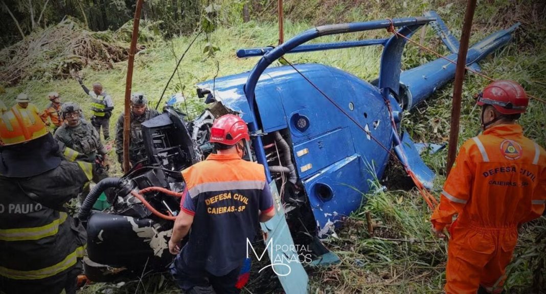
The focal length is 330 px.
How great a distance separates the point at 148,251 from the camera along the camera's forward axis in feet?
8.54

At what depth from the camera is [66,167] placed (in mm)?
2115

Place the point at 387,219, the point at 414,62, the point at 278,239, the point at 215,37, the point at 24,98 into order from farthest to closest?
the point at 215,37, the point at 414,62, the point at 387,219, the point at 278,239, the point at 24,98

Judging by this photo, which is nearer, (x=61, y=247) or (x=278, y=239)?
(x=61, y=247)

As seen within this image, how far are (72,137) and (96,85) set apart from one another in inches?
63.6

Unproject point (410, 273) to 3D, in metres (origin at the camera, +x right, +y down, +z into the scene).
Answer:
(1.26, 1.16, 2.99)

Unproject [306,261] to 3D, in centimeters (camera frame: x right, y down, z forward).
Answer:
(33, 114, 326)

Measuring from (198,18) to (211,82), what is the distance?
11.0 feet

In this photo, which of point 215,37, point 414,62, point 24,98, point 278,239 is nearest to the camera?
point 24,98

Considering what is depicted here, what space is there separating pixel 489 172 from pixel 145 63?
341 inches

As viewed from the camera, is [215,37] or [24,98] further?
[215,37]

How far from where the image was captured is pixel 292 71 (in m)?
3.64

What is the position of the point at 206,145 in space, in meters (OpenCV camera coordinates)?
(-0.64, -0.01, 3.17)

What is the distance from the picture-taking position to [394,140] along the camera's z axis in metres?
4.31

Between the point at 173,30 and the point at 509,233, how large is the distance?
564 cm

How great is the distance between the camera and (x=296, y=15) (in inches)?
416

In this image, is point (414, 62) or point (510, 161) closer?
point (510, 161)

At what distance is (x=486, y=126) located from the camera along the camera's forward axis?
218 centimetres

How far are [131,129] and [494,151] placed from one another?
4.13 m

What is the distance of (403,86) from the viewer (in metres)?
4.80

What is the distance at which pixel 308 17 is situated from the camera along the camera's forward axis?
10312 mm

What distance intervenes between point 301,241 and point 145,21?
4694 mm

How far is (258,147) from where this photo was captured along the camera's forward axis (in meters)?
3.00
